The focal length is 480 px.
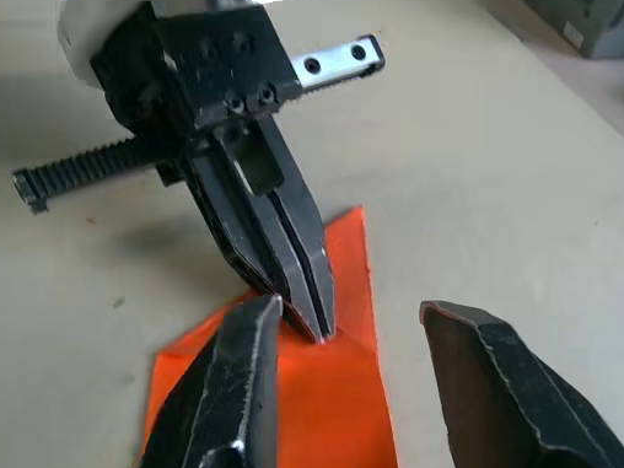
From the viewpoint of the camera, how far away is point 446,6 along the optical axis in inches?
12.84

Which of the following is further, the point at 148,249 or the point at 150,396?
the point at 148,249

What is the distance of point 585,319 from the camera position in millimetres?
186

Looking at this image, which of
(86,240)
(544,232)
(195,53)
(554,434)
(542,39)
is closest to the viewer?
(554,434)

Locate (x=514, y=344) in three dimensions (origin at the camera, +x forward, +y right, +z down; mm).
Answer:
(74, 32, 17)

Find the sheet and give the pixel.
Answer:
(328, 442)

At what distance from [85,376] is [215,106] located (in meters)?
0.091

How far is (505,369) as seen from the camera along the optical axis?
6.9 centimetres

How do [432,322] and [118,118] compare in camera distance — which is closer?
[432,322]

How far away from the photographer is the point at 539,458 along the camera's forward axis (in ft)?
0.192

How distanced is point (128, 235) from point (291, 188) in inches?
2.70

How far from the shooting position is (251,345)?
7.5cm

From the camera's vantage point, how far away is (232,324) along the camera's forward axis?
0.265 feet

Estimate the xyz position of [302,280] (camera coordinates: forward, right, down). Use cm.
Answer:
(15.7, -0.3, 1.5)

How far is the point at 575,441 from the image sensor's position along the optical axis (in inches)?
2.31

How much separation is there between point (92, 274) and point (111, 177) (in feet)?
0.143

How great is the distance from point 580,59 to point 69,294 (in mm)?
306

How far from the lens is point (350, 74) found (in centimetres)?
15.7
